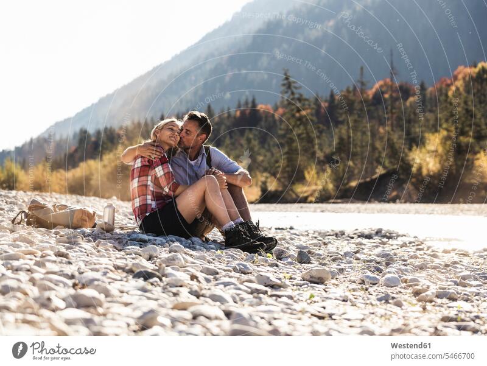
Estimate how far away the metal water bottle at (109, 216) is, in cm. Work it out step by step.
Edge pixels: (109, 203), (108, 224)
Real size ≈ 27.5 cm
Apparent size = √((109 - 108)² + (224 - 203)²) = 21 px
Focal length ≈ 500 px
Depth = focal length × real size / apparent size = 500 × 27.5 / 21 = 654.8 cm
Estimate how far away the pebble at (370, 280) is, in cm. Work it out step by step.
Edge pixels: (360, 279), (380, 279)
Real size ≈ 20.2 cm
Apparent size = 380 - 360 = 20 px
Depth = focal length × real size / apparent size = 500 × 20.2 / 20 = 505.0 cm
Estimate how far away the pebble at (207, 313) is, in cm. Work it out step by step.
Edge pixels: (188, 310), (225, 315)
Real size ≈ 24.9 cm
Apparent size = √((225 - 188)² + (315 - 310)²) = 37 px
Depth = focal length × real size / apparent size = 500 × 24.9 / 37 = 336.5 cm
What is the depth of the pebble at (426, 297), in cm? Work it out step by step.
Edge pixels: (417, 297), (435, 297)
Real size ≈ 16.2 cm
Apparent size = 435 - 417 = 18 px
Depth = focal length × real size / apparent size = 500 × 16.2 / 18 = 450.0 cm
